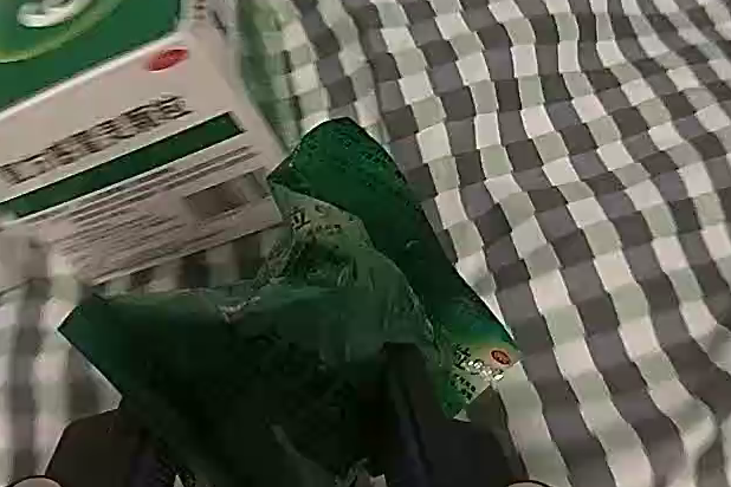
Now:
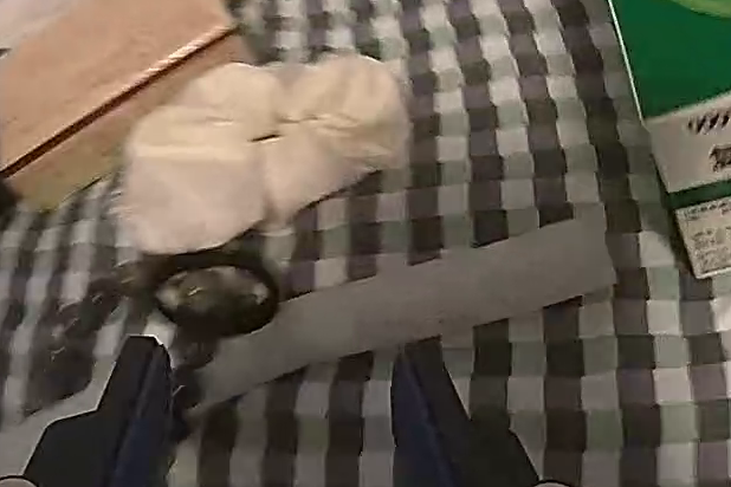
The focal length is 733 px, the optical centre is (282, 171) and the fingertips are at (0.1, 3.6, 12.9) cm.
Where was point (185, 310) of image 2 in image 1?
out of view
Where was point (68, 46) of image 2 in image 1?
out of view
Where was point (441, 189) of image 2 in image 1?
out of view
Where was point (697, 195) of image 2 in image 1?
[14, 208]
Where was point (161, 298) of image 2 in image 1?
out of view
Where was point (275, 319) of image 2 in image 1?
out of view
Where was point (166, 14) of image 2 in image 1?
out of view
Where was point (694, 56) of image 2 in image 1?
out of view
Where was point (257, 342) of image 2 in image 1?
out of view
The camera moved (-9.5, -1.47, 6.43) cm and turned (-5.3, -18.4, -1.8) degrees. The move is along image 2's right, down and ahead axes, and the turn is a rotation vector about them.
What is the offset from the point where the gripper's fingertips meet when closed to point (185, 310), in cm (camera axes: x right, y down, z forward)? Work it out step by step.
Match in image 1: out of view, so can't triangulate
Depth: about 20.1 cm
Right of the camera = (x - centre x) * depth / focal length = (185 - 282) * 20.1 / 733 = -2.7 cm
Down from the camera = (y - centre y) * depth / focal length = (310 - 171) * 20.1 / 733 = 3.8 cm
From the fingertips = (right, down, depth) - fingertips = (-2.7, 3.8, 20.1) - (0.1, 3.6, 12.9) = (-2.8, 0.2, 7.2) cm
Is that point where the fingertips would close? no
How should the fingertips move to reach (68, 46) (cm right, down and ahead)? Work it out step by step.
Match in image 1: out of view, so can't triangulate
Depth: about 28.0 cm
Right of the camera: about -8.6 cm
Down from the camera: about -5.0 cm
From the fingertips = (right, down, depth) - fingertips = (-8.6, -5.0, 28.0) - (0.1, 3.6, 12.9) = (-8.7, -8.6, 15.1) cm
Is that point where the fingertips would close? no
